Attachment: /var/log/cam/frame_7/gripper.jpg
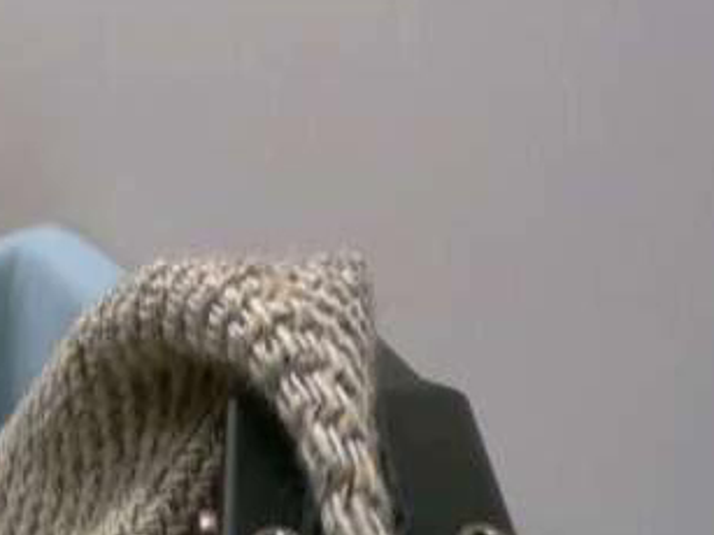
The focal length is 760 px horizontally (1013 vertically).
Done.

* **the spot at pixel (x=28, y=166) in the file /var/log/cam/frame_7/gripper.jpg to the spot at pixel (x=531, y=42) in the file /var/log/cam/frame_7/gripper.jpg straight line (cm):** 124.5
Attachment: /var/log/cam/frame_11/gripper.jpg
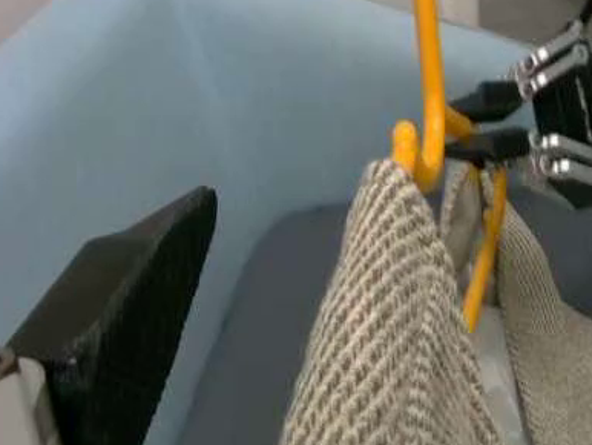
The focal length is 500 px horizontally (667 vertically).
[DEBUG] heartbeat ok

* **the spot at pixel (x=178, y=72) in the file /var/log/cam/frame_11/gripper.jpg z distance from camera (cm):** 73.6
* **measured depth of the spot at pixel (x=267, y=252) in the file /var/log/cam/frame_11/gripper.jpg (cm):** 81.8
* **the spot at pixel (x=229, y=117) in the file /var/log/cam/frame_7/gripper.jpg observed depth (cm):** 104.5
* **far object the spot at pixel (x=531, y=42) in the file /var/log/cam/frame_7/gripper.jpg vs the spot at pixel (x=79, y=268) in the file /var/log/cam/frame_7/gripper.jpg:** spot at pixel (x=79, y=268) in the file /var/log/cam/frame_7/gripper.jpg
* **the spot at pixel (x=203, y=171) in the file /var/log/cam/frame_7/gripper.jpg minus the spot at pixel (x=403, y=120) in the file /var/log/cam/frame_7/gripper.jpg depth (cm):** 27.6
